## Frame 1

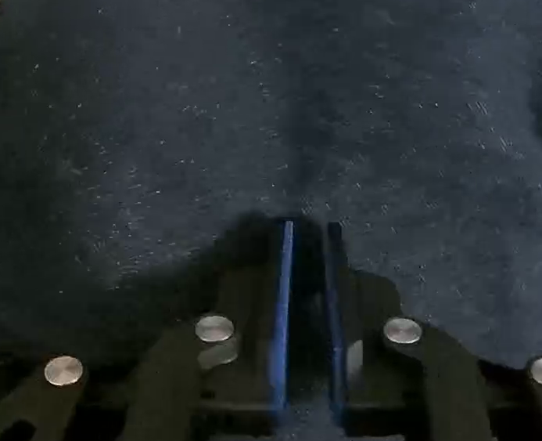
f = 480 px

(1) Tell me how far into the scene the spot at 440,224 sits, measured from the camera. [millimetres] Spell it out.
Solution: one hundred twenty-six millimetres
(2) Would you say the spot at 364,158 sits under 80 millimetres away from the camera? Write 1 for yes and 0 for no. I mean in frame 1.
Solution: 0
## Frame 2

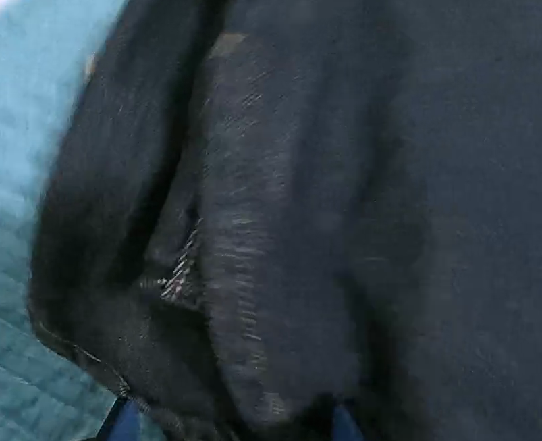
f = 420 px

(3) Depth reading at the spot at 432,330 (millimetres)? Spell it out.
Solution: one hundred fourteen millimetres
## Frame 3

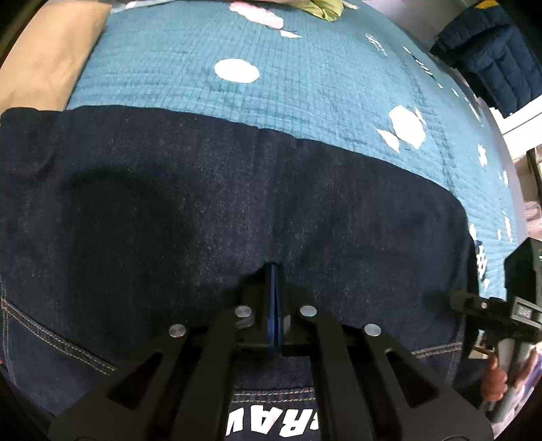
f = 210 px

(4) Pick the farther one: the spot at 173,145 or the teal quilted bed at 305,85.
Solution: the teal quilted bed at 305,85
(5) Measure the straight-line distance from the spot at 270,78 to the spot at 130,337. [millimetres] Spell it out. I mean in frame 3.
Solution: two hundred thirty millimetres
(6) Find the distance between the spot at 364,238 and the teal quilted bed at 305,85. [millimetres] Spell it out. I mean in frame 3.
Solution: one hundred fifty-three millimetres
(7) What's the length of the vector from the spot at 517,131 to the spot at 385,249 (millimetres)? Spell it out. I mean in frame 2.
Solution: sixty-five millimetres
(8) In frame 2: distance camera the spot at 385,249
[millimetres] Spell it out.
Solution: one hundred nineteen millimetres
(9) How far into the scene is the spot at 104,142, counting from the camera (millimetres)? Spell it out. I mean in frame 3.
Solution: one hundred three millimetres
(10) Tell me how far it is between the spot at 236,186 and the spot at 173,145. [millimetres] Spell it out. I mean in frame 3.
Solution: fifty-one millimetres
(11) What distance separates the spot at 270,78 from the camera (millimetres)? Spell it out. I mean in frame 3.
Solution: one hundred sixty-one millimetres
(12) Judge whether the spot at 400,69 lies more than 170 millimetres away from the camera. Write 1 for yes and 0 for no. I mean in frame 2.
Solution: 0
